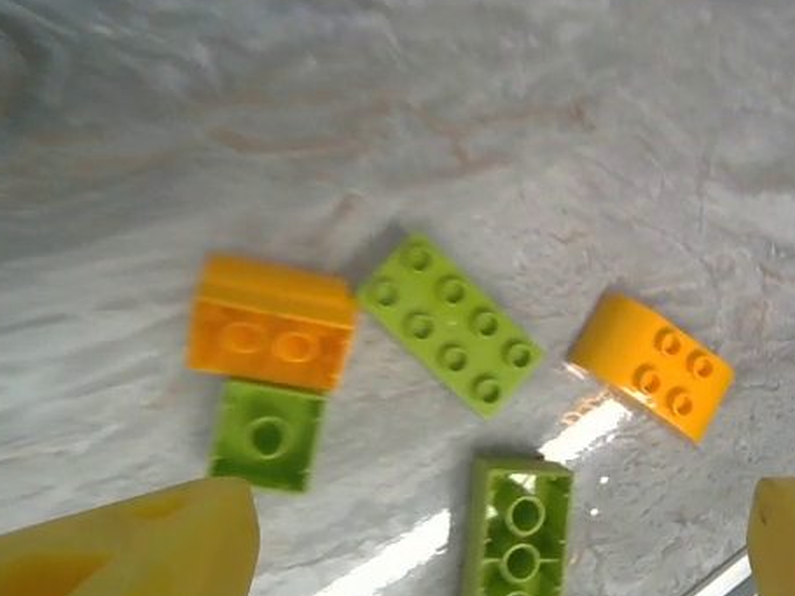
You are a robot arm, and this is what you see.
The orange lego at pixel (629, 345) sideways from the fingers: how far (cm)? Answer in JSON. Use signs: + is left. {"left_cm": -4.8}
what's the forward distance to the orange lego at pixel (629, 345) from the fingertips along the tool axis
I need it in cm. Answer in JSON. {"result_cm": 14.7}
